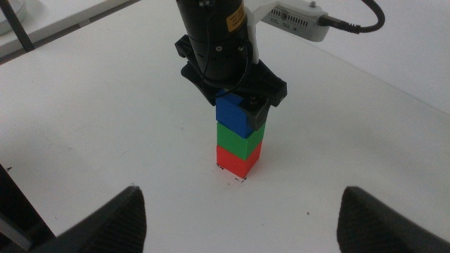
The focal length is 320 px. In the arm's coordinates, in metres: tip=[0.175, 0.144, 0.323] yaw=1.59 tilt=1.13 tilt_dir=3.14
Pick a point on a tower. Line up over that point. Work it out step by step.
Tower: pixel (239, 137)
Going straight down, the gripper lands: below the picture
Offset right in the picture ≈ 0.020 m
Offset up in the picture ≈ 0.223 m
Picture right, in the arm's axes = (cos(yaw), sin(yaw)) = (cos(1.59), sin(1.59)) = (-0.019, 1.000)
Picture up, in the arm's axes = (-sin(yaw), cos(yaw)) = (-1.000, -0.019)
Move = offset right × picture right + offset up × picture up = 0.020 × (-0.019, 1.000) + 0.223 × (-1.000, -0.019) = (-0.223, 0.016) m
Target = tip + move = (0.175, 0.144) + (-0.223, 0.016) = (-0.048, 0.160) m
Distance to move = √((-0.223)² + 0.016²) = 0.224 m
Already lined up (within 0.02 m)? 0.224 ≥ 0.02, so no
